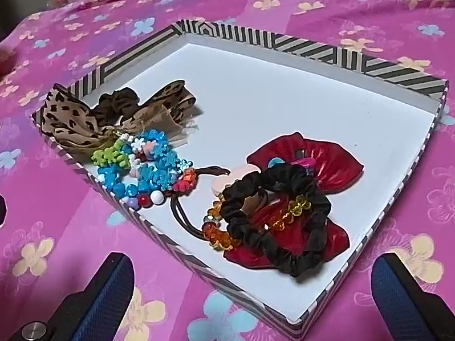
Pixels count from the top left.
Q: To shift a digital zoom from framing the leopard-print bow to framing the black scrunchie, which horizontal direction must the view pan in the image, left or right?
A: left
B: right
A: B
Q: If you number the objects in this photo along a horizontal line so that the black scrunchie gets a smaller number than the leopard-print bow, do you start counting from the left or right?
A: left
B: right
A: B
